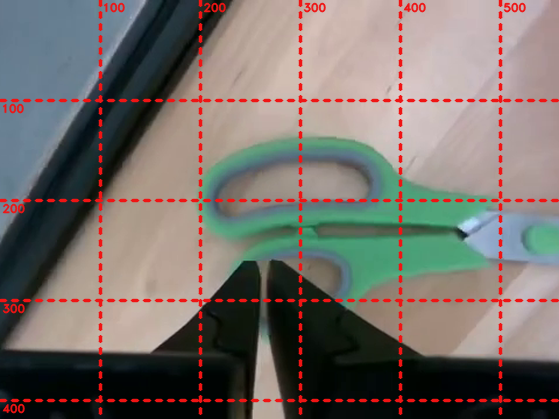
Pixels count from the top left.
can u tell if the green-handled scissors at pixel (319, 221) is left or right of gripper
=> right
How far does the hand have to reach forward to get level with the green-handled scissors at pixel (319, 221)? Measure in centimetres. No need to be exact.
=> 4
